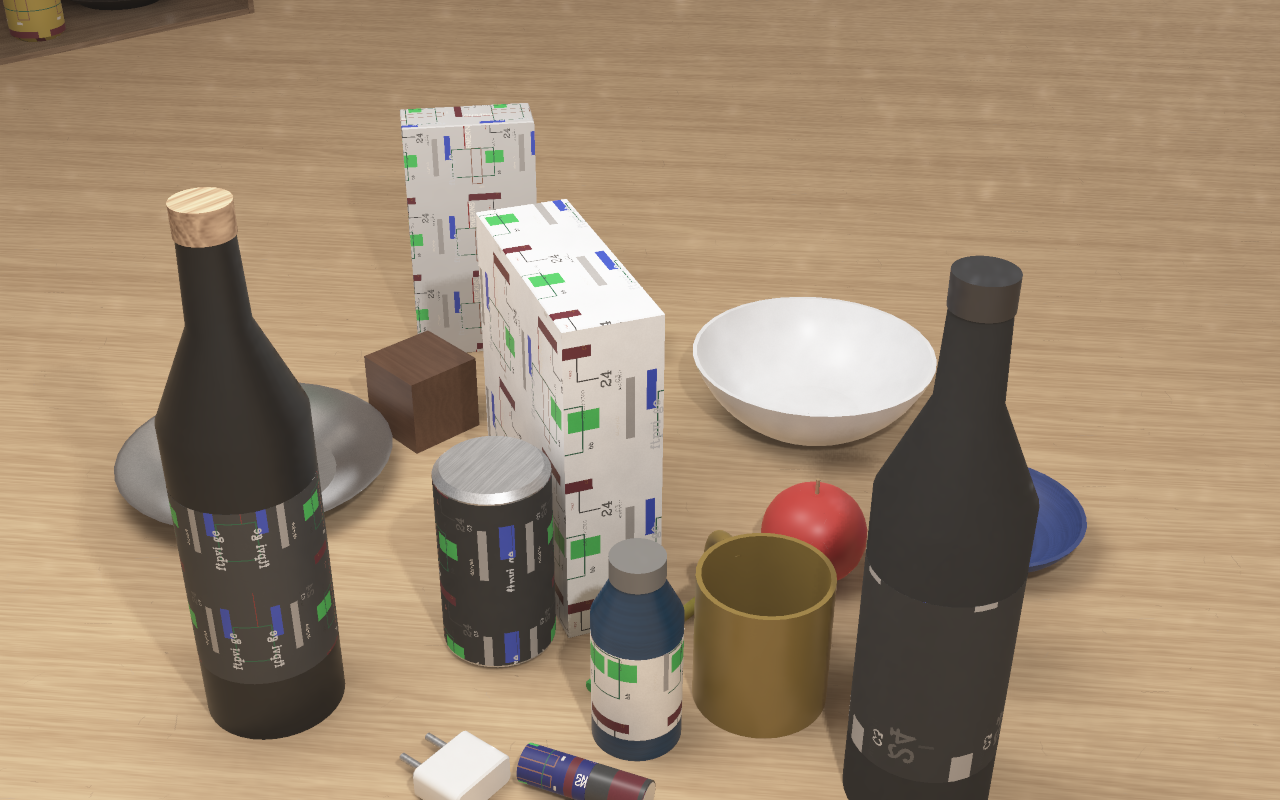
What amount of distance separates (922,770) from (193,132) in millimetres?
1137

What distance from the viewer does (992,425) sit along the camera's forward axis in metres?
0.660

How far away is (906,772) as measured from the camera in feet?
2.434

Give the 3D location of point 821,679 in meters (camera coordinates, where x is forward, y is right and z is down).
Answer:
(0.823, 0.099, 0.153)

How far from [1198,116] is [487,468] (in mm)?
1121

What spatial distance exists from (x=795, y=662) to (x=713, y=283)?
547mm

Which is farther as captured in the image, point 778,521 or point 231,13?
point 231,13

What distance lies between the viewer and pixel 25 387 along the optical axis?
113.6cm

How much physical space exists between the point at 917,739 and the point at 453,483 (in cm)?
27.7

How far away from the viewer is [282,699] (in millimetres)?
808

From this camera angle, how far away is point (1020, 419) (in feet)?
3.630

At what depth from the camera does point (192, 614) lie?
0.796m

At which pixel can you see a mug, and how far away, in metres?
(762, 653), 0.792 metres

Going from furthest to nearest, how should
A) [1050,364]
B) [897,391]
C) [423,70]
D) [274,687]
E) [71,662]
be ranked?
[423,70] → [1050,364] → [897,391] → [71,662] → [274,687]

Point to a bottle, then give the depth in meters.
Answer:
(636, 655), 0.770 meters

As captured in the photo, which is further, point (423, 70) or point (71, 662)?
point (423, 70)

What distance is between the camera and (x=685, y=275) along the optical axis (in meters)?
1.304

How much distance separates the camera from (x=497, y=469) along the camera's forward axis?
828 mm

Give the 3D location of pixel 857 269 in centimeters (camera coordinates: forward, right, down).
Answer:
(131.6, 19.0, -11.4)
